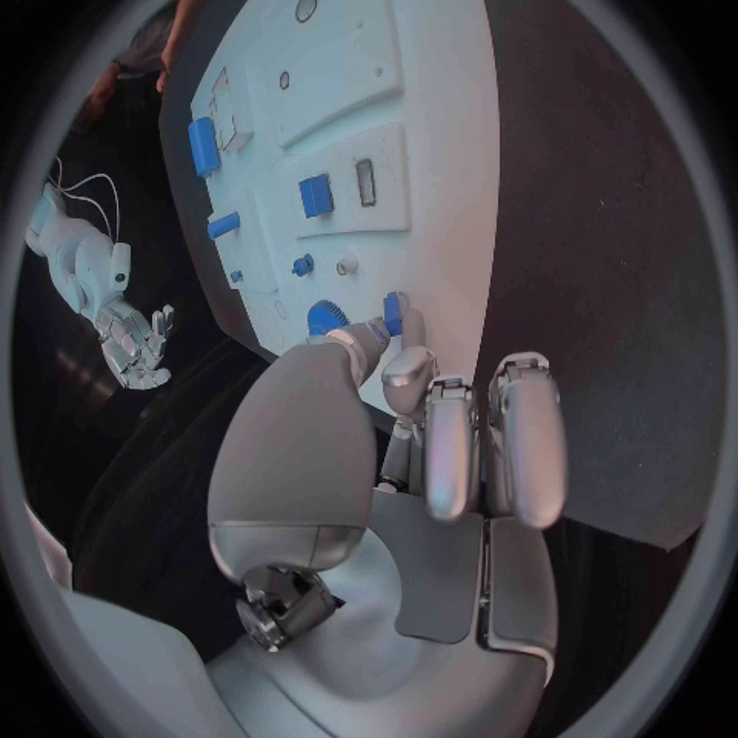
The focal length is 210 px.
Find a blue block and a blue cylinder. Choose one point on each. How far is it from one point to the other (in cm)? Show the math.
Blue block: pixel (315, 191), depth ≈ 12.2 cm
Blue cylinder: pixel (226, 223), depth ≈ 18.6 cm
Gap across the image ≈ 13.4 cm
Depth gap = 18.6 - 12.2 = 6.4 cm
Distance = sqrt(gap across the image^2 + depth gap^2) = sqrt(13.4^2 + 6.4^2) = 14.8 cm
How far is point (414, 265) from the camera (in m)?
0.138
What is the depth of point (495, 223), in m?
0.095
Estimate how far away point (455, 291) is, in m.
0.131
